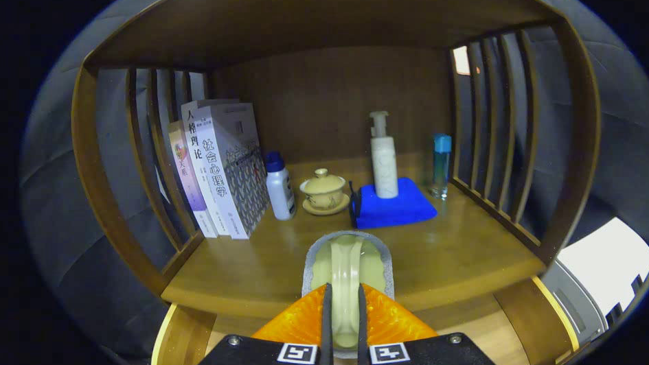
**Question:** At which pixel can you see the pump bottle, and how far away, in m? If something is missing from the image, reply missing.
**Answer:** column 384, row 156, 0.388 m

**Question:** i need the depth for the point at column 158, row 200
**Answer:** 0.263 m.

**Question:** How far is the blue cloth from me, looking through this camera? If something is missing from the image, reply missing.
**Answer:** 0.365 m.

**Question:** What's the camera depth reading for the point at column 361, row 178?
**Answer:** 0.492 m.

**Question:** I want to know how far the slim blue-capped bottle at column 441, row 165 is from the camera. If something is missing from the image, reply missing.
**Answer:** 0.384 m.

